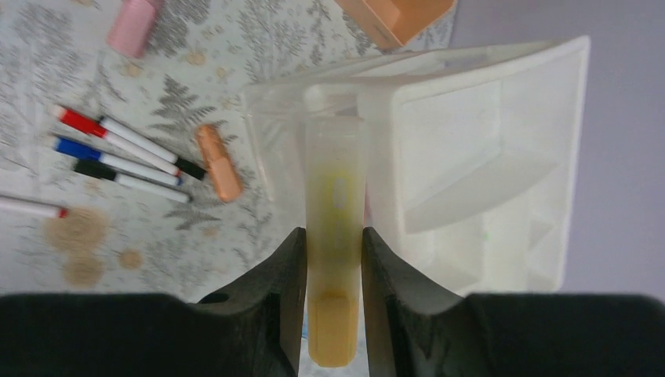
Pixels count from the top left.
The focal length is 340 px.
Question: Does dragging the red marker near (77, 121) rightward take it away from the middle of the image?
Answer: no

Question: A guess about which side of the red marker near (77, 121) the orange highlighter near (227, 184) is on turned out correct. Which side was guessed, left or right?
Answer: right

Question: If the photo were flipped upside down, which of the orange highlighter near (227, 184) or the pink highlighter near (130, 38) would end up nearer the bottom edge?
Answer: the pink highlighter

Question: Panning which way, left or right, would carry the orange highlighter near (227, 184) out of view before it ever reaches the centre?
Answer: right

